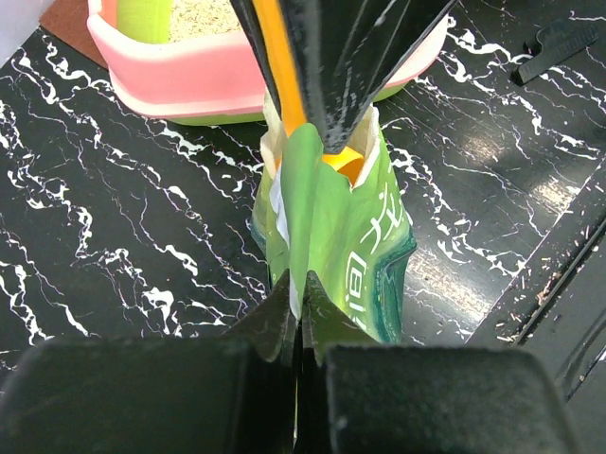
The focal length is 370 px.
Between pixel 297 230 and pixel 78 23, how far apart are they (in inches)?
22.37

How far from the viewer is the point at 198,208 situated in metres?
0.44

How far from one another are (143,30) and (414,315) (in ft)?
1.52

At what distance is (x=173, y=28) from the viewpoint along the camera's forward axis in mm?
488

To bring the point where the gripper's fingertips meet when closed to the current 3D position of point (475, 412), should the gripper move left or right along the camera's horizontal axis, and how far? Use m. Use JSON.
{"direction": "right", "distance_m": 0.016}

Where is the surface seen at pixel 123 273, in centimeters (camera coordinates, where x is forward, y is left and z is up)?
(44.2, 21.8, -5.2)

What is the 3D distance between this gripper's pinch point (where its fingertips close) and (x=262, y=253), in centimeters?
27.8

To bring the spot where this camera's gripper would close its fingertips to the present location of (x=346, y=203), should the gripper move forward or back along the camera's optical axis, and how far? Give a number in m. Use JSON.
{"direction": "forward", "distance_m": 0.029}

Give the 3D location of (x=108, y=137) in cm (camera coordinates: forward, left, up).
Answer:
(47.8, 25.6, 12.1)

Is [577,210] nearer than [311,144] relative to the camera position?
No

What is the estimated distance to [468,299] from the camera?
38.7cm

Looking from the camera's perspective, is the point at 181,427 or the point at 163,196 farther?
the point at 163,196

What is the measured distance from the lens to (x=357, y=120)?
0.15m

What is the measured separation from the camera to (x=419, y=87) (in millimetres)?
435

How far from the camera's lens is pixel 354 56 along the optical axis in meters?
0.12

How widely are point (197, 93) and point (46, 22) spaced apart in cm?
33.5

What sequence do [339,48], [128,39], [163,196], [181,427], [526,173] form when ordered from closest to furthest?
[181,427] → [339,48] → [128,39] → [526,173] → [163,196]

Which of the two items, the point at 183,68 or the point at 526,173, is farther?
the point at 526,173

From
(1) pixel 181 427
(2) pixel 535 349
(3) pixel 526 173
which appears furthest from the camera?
(3) pixel 526 173

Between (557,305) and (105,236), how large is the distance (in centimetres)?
51.6

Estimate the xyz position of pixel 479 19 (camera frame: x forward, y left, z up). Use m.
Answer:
(0.440, -0.211, 0.255)

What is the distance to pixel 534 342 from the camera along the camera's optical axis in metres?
0.37

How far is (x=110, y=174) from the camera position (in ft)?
1.53

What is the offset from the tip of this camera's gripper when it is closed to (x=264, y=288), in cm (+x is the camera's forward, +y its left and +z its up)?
(26.8, 4.3, -4.6)

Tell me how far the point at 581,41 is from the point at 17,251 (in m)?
0.72

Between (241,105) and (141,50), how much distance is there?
0.325 feet

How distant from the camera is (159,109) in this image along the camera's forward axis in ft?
1.24
